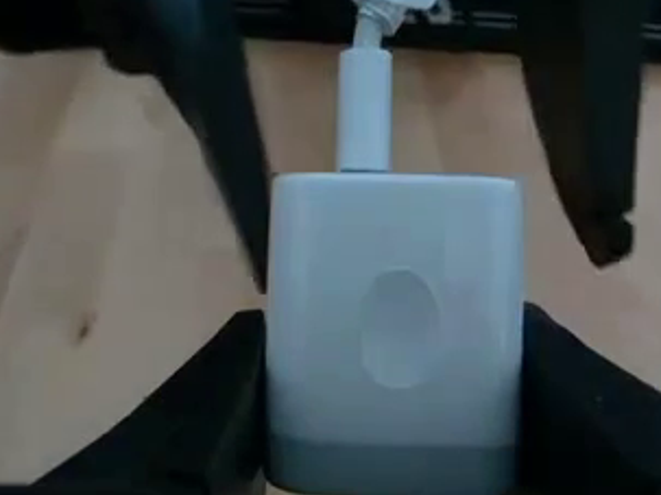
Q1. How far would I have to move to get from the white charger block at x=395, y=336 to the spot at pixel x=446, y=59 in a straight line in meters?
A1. 0.411

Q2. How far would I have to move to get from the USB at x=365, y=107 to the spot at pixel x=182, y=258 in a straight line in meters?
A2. 0.249

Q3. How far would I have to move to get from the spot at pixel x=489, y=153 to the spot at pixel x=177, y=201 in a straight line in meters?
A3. 0.181

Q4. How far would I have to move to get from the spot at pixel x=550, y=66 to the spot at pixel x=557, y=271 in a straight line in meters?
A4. 0.229

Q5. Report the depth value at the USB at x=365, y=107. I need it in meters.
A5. 0.099

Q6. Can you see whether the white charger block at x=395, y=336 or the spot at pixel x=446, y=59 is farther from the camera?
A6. spot at pixel x=446, y=59

